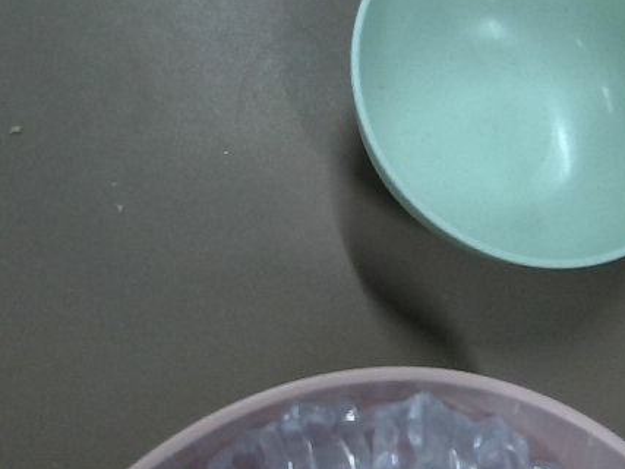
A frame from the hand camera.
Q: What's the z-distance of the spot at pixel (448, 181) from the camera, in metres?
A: 0.277 m
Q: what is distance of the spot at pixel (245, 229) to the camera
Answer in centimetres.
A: 27.0 cm
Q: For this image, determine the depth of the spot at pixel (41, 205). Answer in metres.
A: 0.264 m
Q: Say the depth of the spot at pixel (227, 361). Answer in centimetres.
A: 25.9 cm
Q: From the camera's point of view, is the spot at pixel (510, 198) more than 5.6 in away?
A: yep
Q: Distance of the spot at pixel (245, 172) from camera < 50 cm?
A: yep
